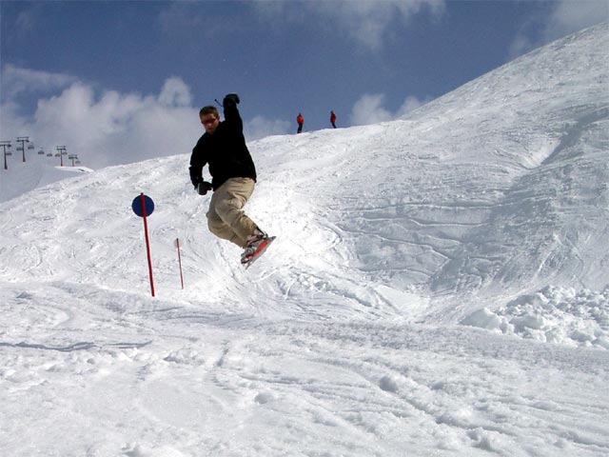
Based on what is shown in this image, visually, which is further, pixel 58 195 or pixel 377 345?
pixel 58 195

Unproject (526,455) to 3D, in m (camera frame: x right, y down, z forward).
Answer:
(0.96, 0.98, 2.20)

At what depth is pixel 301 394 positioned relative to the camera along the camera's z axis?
311cm

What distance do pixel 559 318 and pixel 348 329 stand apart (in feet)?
9.76

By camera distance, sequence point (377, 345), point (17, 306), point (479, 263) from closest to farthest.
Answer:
point (377, 345) → point (17, 306) → point (479, 263)

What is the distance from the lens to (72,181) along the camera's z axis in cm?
2317

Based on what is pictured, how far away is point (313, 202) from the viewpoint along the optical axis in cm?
1584

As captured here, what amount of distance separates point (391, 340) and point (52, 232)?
15.5m

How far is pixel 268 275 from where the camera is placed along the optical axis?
1186 cm

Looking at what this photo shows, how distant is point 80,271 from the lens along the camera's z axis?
1351 centimetres

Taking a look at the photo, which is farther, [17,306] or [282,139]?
[282,139]

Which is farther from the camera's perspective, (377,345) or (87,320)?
(87,320)

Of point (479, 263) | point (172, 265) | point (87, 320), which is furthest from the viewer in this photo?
point (172, 265)

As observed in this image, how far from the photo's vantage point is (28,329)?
5.87m

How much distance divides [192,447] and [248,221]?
12.3 ft

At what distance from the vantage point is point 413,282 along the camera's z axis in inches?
412

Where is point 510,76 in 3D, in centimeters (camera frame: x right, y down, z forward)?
(1164, -858, 2875)

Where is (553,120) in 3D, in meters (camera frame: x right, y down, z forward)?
(7.75, -3.36, 15.85)

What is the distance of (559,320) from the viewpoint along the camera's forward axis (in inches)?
234

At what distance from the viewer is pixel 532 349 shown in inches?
138

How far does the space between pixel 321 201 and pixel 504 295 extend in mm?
8429

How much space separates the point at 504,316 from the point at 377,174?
10742 mm

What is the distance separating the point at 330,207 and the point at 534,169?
5.65 m
